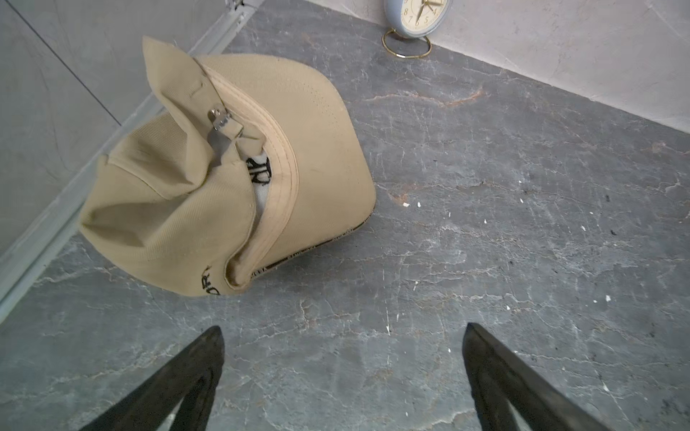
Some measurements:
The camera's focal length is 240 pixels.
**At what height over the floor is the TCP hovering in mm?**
To bring its tips level with the floor, the hand must descend 111 mm.

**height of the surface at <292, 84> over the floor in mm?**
Measured up from the floor, the surface at <292, 84> is at 46 mm.

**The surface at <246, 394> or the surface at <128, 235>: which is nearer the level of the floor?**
Of the surface at <246, 394> and the surface at <128, 235>, the surface at <246, 394> is lower.

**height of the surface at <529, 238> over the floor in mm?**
Relative to the floor, the height of the surface at <529, 238> is 0 mm.

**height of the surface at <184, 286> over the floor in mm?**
Measured up from the floor, the surface at <184, 286> is at 30 mm.

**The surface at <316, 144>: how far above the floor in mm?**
Relative to the floor, the height of the surface at <316, 144> is 19 mm.

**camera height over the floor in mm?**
The lens's height over the floor is 217 mm.

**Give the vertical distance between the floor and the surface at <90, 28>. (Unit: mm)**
Measured up from the floor, the surface at <90, 28> is at 41 mm.

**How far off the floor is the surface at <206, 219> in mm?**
The surface at <206, 219> is 39 mm above the floor.

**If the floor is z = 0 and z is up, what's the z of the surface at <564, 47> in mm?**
Measured up from the floor, the surface at <564, 47> is at 35 mm.

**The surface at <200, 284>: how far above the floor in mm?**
Relative to the floor, the height of the surface at <200, 284> is 34 mm.

